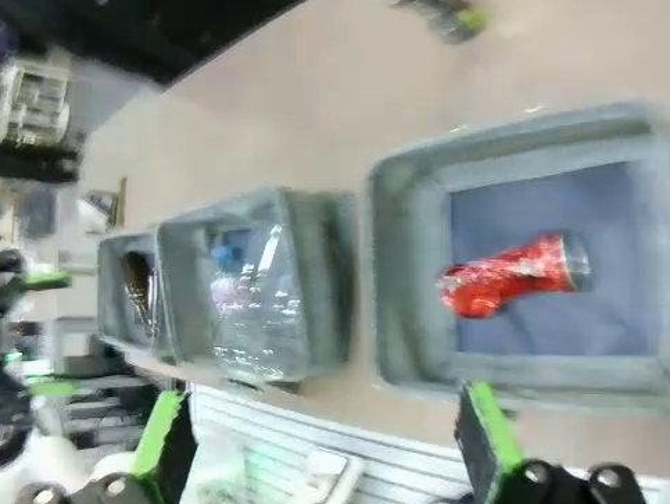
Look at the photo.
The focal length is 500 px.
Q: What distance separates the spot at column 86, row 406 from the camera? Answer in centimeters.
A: I'd estimate 228 cm.
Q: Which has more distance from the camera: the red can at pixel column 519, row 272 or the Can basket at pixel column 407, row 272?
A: I'd go with the Can basket.
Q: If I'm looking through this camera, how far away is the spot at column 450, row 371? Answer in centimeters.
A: Around 48 cm.
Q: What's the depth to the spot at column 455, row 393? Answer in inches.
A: Roughly 16 in.
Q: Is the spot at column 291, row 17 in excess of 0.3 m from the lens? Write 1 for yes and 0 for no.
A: 1
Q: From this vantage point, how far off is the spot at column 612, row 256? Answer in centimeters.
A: About 38 cm from the camera.
